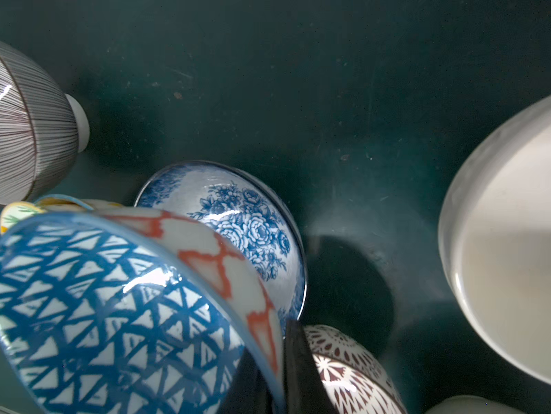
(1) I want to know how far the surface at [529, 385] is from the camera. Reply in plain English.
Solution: The depth is 16.4 centimetres.
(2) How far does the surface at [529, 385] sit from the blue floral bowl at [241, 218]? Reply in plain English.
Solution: 22.0 centimetres
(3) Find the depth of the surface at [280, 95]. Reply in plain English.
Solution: Looks like 15.5 centimetres.
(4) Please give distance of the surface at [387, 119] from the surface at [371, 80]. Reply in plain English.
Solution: Approximately 2.4 centimetres.
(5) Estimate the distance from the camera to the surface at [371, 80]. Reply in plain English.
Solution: 13.9 centimetres or so.
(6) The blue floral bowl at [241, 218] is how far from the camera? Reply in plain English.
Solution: 15.2 centimetres.
